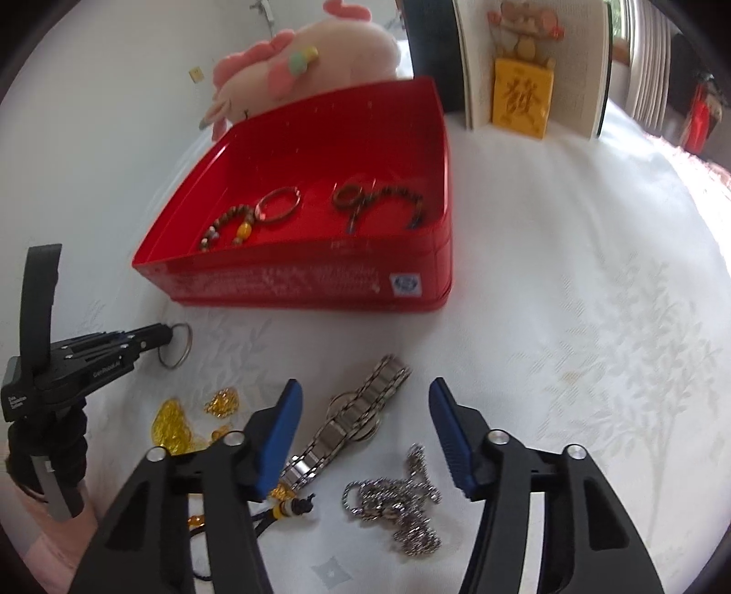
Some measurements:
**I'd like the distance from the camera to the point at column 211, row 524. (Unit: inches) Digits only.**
1.6

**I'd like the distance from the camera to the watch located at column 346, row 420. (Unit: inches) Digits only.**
5.5

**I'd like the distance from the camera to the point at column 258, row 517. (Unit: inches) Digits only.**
4.9

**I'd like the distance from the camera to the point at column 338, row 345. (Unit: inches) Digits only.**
6.6

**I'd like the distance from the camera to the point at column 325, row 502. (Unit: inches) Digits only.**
4.9

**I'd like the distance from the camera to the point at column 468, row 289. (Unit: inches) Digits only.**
6.4

